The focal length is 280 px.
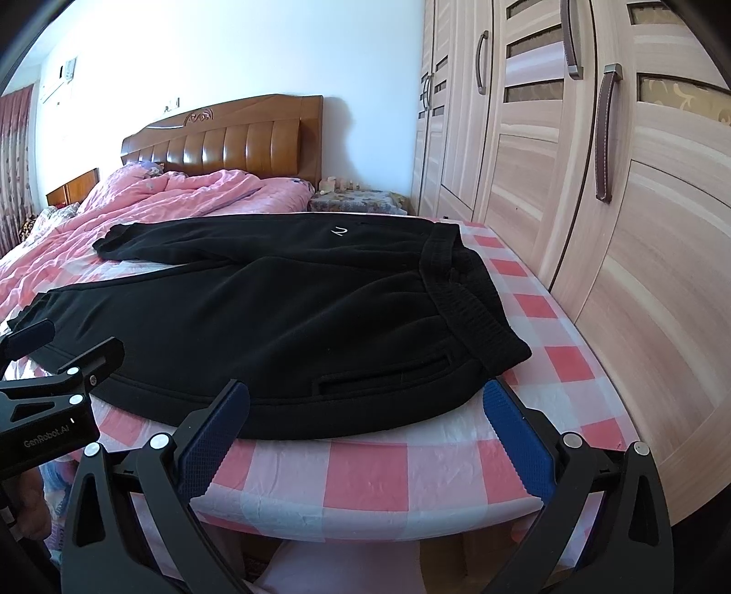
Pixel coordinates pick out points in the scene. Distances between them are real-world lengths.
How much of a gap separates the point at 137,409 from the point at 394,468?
0.23m

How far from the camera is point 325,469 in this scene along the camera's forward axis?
6.82 inches

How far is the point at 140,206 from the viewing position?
0.96 meters

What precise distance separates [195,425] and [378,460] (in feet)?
0.48

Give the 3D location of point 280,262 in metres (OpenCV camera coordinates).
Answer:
(-0.114, -0.054, 0.355)

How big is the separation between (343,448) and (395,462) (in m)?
0.04

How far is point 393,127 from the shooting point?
1.55 m

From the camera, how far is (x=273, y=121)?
56.22 inches

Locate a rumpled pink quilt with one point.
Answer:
(174, 197)

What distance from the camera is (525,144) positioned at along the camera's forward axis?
0.42 metres

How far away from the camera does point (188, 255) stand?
0.39 metres

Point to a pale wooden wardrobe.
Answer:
[617, 183]

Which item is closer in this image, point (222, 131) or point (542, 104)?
point (542, 104)

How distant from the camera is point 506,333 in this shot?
247 mm

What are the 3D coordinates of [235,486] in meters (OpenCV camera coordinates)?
(-0.093, 0.129, 0.152)

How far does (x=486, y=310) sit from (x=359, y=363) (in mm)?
142

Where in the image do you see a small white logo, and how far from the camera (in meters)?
[339, 232], 0.485 meters

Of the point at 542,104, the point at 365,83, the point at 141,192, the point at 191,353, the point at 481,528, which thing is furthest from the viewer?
the point at 365,83

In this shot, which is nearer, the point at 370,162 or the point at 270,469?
the point at 270,469

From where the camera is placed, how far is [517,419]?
0.260 feet

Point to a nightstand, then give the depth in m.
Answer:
[357,201], 1.515 m
